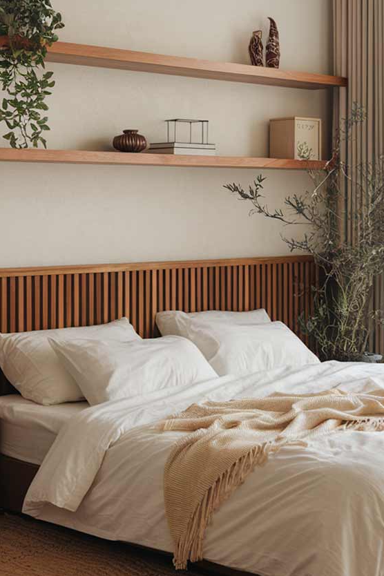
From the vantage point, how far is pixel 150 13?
15.9 ft

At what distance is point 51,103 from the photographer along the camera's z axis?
14.8 ft

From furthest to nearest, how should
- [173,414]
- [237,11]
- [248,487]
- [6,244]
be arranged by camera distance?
1. [237,11]
2. [6,244]
3. [173,414]
4. [248,487]

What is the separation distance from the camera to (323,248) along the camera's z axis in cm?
562

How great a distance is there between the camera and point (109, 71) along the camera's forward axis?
4697 millimetres

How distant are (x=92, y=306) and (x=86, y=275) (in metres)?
0.15

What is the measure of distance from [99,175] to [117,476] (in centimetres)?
173

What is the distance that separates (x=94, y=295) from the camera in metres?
4.65

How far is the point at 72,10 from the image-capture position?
4534 mm

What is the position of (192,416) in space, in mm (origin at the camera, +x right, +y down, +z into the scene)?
(2, 459, 3648)

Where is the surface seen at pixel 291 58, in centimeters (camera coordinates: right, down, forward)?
(56, -128, 554)

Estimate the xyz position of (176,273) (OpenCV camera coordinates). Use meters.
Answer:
(-0.08, -0.07, 4.98)

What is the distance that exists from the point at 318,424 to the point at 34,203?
172 cm

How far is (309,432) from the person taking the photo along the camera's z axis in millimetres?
3379

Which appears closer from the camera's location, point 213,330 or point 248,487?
point 248,487

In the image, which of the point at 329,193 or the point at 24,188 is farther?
the point at 329,193

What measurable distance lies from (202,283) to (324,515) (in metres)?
2.41

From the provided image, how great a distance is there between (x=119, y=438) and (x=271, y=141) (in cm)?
243

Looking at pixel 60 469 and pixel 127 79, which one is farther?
pixel 127 79

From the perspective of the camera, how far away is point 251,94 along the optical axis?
536 centimetres

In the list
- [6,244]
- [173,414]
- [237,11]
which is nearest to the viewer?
[173,414]

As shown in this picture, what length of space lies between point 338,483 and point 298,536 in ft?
0.62

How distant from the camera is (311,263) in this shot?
5671 millimetres
